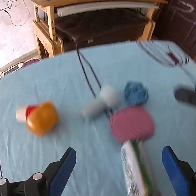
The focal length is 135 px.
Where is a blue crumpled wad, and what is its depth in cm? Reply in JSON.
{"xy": [136, 94], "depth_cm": 16.9}
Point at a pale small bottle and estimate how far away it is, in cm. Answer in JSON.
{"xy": [101, 102], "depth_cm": 15.8}
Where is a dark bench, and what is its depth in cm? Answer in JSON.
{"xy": [100, 25], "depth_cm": 81.1}
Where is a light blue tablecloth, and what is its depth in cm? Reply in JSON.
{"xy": [8, 162], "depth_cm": 11.6}
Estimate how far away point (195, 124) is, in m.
0.20
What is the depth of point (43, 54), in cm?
115.4
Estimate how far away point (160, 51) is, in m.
0.28
